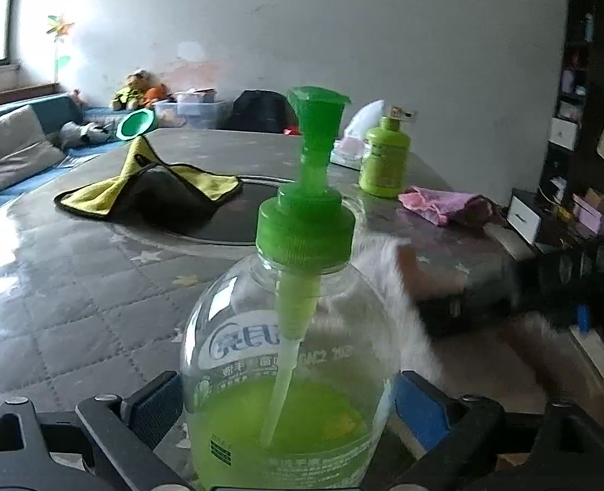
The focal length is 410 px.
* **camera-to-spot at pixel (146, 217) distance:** 469 millimeters
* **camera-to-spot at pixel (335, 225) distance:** 104 millimeters
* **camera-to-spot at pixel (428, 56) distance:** 2412 millimeters
